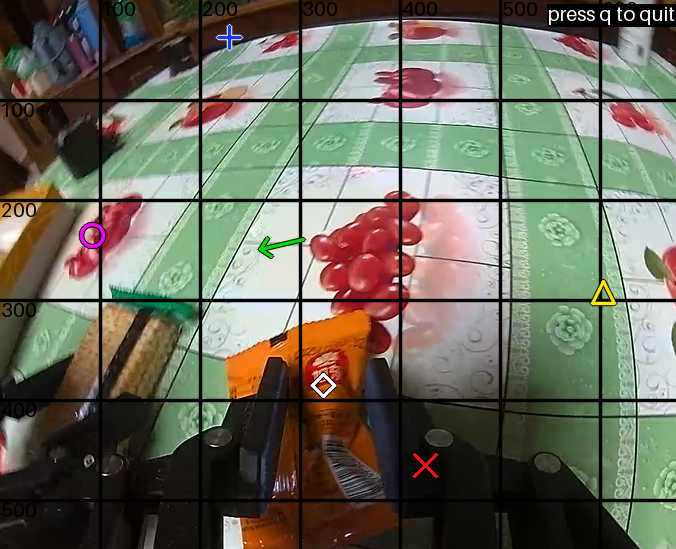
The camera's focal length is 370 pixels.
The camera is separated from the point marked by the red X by 7.6cm.
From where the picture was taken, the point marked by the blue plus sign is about 106.0cm away.
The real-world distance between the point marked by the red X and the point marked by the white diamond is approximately 5.1cm.
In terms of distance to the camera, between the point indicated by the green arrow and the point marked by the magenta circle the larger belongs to the point marked by the magenta circle.
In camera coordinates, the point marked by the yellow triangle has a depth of 13.8cm.
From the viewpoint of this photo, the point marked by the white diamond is 11.9cm away.
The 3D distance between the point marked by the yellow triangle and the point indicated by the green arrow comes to 17.8cm.
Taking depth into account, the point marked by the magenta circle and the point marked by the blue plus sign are 117.5cm apart.
